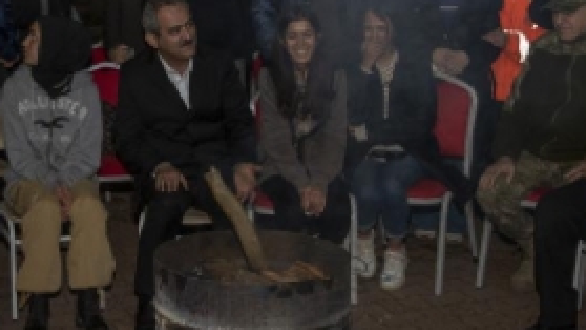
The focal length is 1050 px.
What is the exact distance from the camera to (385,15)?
6342 mm

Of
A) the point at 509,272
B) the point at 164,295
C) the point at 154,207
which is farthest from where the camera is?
the point at 509,272

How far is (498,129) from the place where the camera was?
6.43 metres

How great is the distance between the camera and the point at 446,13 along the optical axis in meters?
7.23

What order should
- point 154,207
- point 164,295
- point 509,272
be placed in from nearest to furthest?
point 164,295 → point 154,207 → point 509,272

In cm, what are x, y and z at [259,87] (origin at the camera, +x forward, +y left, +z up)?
(614, 20, 46)

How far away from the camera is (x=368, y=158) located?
647 centimetres

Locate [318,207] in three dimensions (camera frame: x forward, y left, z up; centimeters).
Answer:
(590, -13, -23)

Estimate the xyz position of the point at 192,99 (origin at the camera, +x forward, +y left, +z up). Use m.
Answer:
(5.83, 0.56, 0.36)

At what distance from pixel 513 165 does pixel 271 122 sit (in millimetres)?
1462

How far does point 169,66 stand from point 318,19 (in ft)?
3.65

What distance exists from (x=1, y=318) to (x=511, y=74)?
360cm

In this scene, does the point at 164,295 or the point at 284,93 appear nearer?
the point at 164,295

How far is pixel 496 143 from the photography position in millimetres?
6430

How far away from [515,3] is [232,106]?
7.24 ft

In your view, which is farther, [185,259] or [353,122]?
[353,122]

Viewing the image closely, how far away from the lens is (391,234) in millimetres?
6515

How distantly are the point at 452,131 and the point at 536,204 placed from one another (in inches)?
33.3

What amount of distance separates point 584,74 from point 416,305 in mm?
1621

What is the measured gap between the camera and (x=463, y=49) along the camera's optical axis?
7214 mm

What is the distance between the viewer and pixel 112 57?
7.18 meters

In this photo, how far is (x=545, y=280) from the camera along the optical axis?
5.75 meters

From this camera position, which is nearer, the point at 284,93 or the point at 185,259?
the point at 185,259
